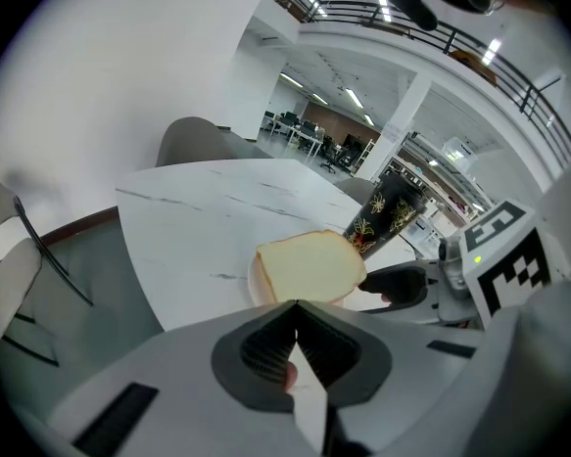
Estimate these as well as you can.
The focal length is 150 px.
**Question:** How far is point 344,284 from the bread at 311,267? Measure in meters. Leave out the unit.
**Answer:** 0.043

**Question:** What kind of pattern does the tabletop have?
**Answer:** The white tabletop has thin grey streaks like marble veins.

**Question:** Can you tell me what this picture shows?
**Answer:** It shows a gripper's view of a white table with a slice of bread and a dark, gold-patterned container on it, in an office-like room.

**Question:** For point 256,213 and the bread at 311,267, whose distance to the camera is larger?
**Answer:** point 256,213

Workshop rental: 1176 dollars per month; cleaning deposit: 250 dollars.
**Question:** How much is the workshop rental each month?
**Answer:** 1176 dollars

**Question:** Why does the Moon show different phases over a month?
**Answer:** As the Moon orbits Earth, we see different amounts of its sunlit half.

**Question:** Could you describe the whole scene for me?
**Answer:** A pale table with grey streaks stands near a white wall, with a slice of bread and a dark container with gold decoration on it. Grey chairs sit around the table, and a second gripper with a black-and-white square marker reaches in from the right. Behind it is a bright open office with desks, ceiling lights and a railing on an upper level.

**Question:** Using depth, how far is point 417,280 from point 363,105? Measure in meters. Leave out the unit.
**Answer:** 5.884

**Question:** Looking at this photo, what's the depth of point 204,127? Measure in meters. Leave out the unit.
**Answer:** 0.547

